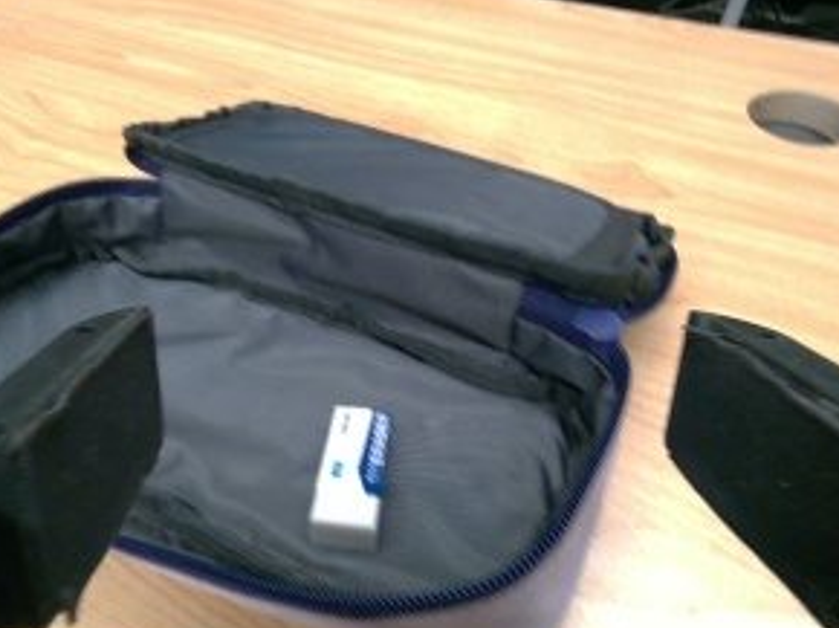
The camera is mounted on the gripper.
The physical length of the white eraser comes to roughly 41 millimetres.
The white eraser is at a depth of 177 millimetres.
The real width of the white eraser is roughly 20 millimetres.
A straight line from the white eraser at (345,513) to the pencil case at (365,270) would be 83 millimetres long.
